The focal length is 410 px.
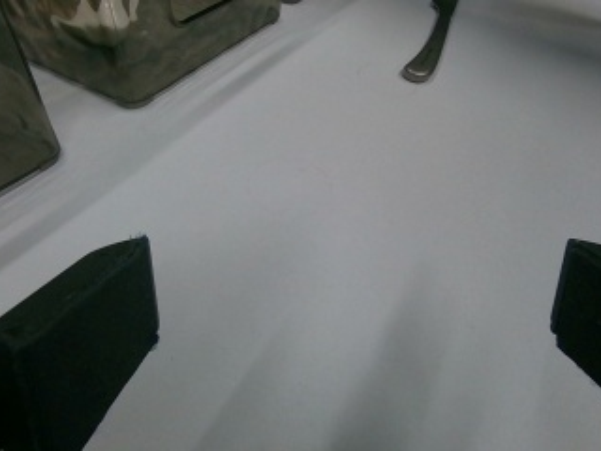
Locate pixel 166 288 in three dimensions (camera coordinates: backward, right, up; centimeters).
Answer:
(-15.2, -4.9, -2.3)

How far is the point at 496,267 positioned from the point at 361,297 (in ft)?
0.213

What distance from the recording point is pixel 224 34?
24.8 centimetres

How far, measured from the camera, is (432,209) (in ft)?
0.632

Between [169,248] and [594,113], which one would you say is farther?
[594,113]

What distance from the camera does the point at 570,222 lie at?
0.198 meters

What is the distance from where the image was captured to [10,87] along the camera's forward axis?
6.10 inches

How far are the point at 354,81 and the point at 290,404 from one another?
0.652 ft

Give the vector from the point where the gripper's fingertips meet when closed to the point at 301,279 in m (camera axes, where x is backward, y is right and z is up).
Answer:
(-0.047, -0.014, -0.013)

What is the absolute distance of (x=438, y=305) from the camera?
159 mm

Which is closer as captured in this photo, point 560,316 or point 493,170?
point 560,316

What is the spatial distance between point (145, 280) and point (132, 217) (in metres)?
0.098

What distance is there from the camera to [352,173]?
0.665 ft

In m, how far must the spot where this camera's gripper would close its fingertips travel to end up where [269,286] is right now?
0.053

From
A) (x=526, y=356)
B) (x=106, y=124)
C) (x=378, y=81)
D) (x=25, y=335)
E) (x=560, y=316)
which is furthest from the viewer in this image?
(x=378, y=81)

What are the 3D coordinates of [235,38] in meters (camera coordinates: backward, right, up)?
(-0.260, -0.041, 0.119)

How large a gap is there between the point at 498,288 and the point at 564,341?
9.4 centimetres

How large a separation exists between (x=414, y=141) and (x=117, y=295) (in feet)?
0.618

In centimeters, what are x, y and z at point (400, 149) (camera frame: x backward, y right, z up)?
(-21.9, 5.5, 4.1)

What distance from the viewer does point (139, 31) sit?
7.58 inches

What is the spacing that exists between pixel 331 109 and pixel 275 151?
0.167ft

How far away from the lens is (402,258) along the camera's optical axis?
0.565 feet

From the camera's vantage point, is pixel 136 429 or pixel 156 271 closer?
pixel 136 429

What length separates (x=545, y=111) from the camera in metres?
0.262

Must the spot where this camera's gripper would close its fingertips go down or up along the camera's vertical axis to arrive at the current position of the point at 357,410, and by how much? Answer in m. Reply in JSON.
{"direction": "down", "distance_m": 0.052}

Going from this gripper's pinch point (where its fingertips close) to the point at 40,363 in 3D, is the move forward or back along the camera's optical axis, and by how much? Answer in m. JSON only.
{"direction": "back", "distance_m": 0.057}

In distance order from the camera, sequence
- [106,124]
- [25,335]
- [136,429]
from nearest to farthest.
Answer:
[25,335]
[136,429]
[106,124]
